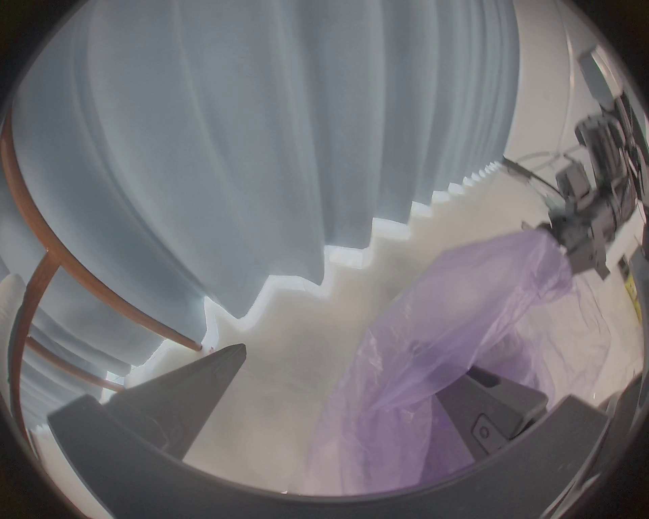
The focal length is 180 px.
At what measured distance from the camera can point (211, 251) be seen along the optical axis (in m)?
0.279

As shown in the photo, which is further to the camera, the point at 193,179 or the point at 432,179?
the point at 432,179

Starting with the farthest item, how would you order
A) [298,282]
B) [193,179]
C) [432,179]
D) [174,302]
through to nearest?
[432,179]
[298,282]
[174,302]
[193,179]

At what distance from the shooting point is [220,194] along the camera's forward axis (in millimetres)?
276

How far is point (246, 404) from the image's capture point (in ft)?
0.946

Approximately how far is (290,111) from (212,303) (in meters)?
0.512

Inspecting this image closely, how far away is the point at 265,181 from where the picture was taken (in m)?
0.268

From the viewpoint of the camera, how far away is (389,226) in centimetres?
61.5

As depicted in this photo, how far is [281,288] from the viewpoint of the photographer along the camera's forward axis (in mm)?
486

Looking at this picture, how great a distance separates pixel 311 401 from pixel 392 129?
0.673m

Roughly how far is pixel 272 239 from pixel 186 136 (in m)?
0.254

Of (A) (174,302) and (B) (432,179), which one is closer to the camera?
(A) (174,302)

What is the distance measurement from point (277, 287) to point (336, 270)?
178mm

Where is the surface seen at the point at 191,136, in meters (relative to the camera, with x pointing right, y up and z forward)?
(-0.198, 0.185, 0.186)

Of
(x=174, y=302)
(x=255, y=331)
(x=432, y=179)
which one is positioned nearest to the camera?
(x=174, y=302)

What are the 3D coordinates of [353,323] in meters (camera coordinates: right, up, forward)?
(0.069, -0.153, 0.405)

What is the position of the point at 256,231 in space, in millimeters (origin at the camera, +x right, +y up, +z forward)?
(-149, 64, 367)

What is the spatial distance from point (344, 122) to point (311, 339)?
463 mm

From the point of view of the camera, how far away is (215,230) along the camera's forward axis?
11.02 inches

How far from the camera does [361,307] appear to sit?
42.9 cm

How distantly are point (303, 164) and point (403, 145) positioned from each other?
13.65 inches

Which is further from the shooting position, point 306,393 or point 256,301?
point 256,301

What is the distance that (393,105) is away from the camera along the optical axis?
1.092 ft
